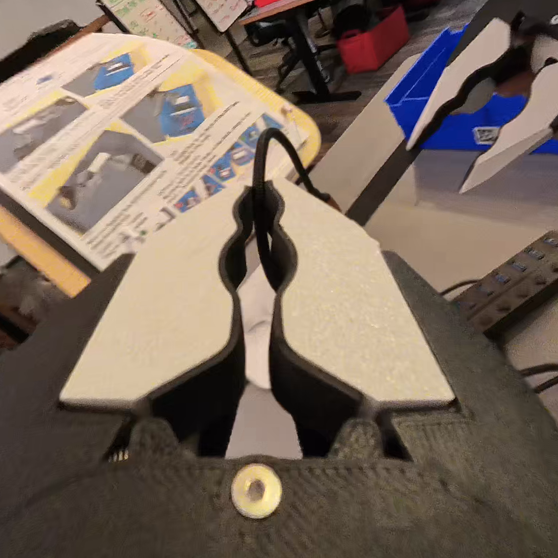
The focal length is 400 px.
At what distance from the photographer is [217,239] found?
0.097 meters

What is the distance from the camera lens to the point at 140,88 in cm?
44.8

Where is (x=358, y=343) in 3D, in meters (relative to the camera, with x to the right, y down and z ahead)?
(0.014, 0.010, 0.076)

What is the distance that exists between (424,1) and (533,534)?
382.7 cm

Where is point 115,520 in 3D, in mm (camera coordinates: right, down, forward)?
(-20, 27, 51)

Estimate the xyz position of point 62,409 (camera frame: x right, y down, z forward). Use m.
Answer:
(-0.034, 0.019, 0.065)

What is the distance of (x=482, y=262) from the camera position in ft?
1.521

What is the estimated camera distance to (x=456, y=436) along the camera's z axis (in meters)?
0.064

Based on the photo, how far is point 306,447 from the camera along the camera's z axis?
1.415 feet

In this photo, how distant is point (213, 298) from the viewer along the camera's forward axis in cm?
8.2

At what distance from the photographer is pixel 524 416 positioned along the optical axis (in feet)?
0.221

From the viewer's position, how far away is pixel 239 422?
1.588 feet

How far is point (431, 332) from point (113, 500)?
5.8cm

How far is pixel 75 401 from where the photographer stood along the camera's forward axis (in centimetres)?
6.5

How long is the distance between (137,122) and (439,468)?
47.2 centimetres
